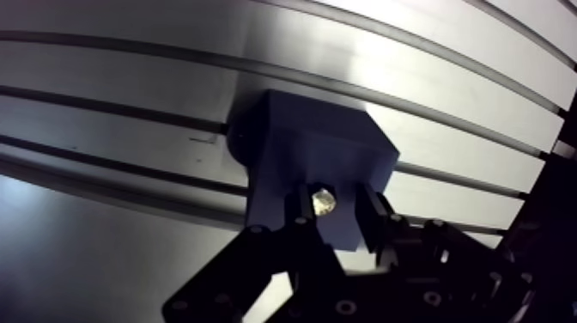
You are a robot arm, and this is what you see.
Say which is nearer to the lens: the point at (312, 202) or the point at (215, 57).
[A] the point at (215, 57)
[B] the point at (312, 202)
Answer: [B]
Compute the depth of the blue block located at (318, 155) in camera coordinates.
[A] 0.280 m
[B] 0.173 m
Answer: [B]
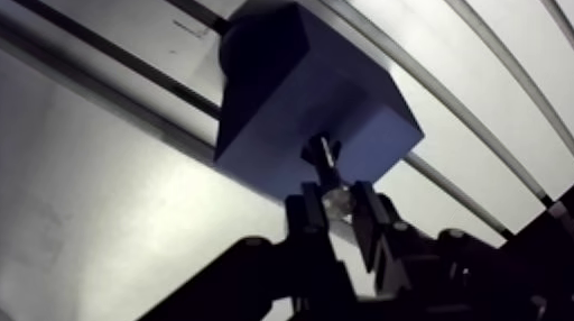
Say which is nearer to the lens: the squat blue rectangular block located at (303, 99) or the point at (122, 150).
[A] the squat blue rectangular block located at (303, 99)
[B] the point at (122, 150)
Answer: [A]
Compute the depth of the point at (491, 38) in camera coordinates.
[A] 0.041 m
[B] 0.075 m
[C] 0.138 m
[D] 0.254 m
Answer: [D]
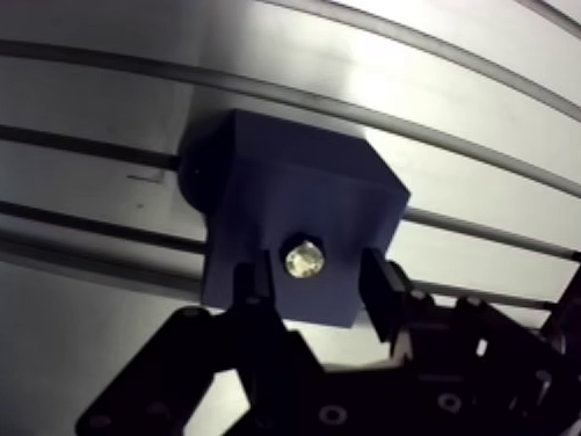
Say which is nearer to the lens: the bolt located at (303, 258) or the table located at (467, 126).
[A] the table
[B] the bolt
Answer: [B]
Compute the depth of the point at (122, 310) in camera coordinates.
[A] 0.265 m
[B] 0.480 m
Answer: [A]
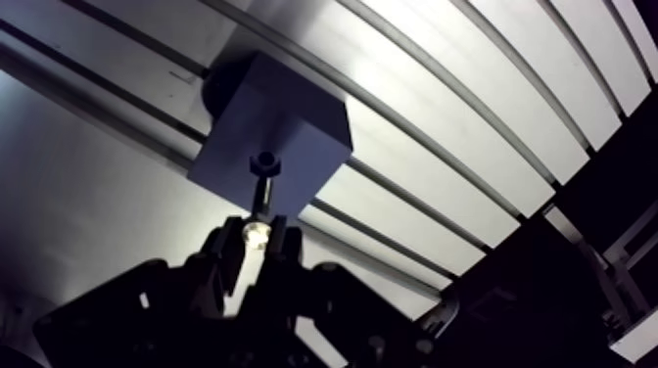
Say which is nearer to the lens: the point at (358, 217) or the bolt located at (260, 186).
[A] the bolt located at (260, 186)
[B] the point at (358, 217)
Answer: [A]
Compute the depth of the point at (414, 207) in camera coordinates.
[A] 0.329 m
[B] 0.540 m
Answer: [A]
